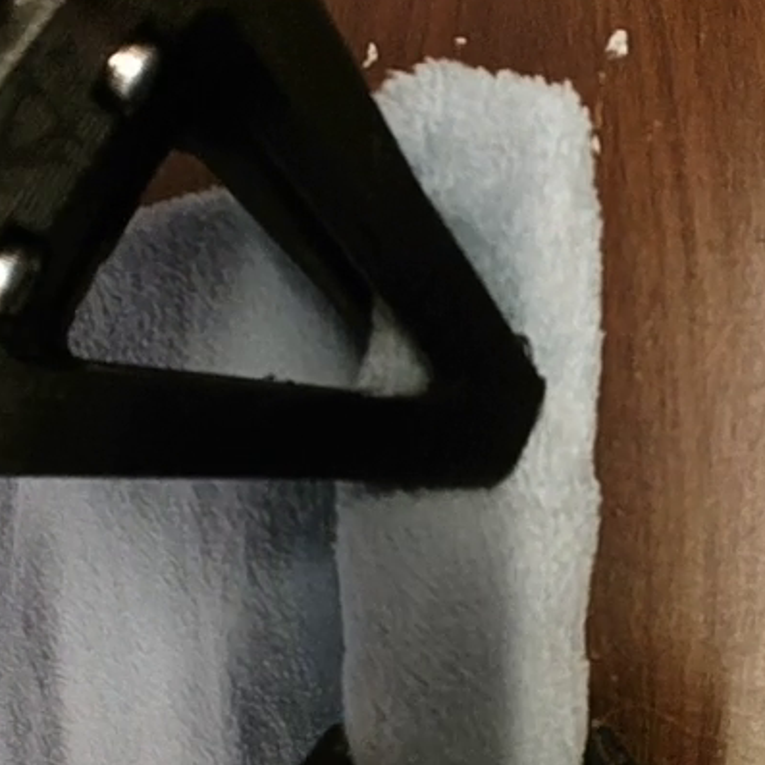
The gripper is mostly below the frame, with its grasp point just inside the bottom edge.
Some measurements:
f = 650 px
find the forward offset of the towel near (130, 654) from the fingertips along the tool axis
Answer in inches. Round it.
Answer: 1 inch forward.
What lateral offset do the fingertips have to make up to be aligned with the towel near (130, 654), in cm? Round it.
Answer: From here, 7 centimetres to the left.
